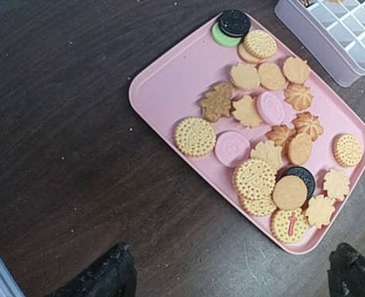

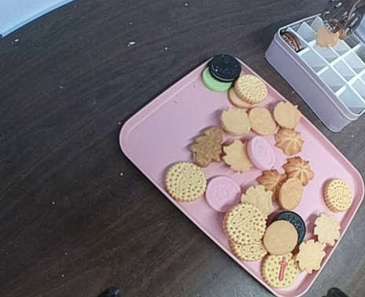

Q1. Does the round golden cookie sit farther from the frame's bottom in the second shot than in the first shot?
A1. No.

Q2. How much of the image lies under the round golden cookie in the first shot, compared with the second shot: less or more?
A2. More.

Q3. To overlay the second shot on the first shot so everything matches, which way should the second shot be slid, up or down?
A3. Up.

